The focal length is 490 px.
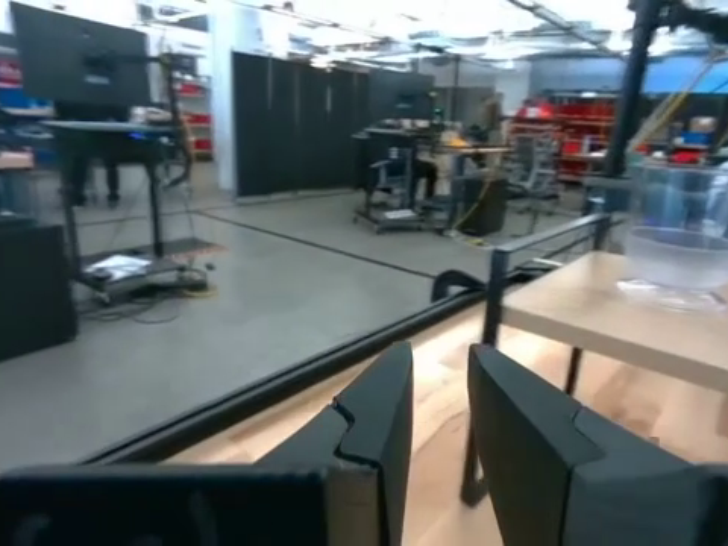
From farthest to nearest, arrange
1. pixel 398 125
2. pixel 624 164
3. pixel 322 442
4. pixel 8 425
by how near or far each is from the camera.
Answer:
pixel 398 125
pixel 8 425
pixel 624 164
pixel 322 442

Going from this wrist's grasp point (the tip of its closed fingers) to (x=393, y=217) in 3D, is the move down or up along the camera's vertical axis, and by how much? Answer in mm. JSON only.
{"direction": "up", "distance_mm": 503}

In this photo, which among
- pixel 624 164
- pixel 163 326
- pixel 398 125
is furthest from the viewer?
pixel 398 125

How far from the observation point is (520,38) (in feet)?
15.703

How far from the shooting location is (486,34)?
4820 mm

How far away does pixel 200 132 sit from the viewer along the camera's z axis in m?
5.250

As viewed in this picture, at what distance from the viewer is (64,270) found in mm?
2386

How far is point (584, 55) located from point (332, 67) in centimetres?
250.3

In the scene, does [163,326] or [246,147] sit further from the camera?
[246,147]

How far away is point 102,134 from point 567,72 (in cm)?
422.9

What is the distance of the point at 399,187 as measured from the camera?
4325mm

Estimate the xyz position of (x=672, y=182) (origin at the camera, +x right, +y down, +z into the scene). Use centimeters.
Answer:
(18.5, -5.4, 28.2)

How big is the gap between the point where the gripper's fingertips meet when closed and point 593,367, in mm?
505

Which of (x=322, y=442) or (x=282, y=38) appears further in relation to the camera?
(x=282, y=38)

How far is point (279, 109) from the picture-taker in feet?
16.129

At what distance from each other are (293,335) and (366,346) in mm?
2007

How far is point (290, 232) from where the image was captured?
4286 millimetres

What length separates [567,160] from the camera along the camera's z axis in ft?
16.511

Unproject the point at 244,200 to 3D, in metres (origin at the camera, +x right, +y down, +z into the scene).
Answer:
(-1.225, -0.746, 5.192)

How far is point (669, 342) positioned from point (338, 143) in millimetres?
5270

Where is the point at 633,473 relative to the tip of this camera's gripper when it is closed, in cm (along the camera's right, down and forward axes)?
(0.8, -0.1, -6.4)

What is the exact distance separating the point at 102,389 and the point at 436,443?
204.6cm

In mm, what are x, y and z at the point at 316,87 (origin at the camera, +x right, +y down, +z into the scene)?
(-477, -1883, 5031)

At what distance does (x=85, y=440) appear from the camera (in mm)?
1781

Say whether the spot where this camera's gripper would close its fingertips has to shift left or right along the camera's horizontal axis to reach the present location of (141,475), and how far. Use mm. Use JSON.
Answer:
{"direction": "left", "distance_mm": 33}

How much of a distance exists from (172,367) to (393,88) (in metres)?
3.008

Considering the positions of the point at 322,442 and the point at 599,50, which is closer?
the point at 322,442
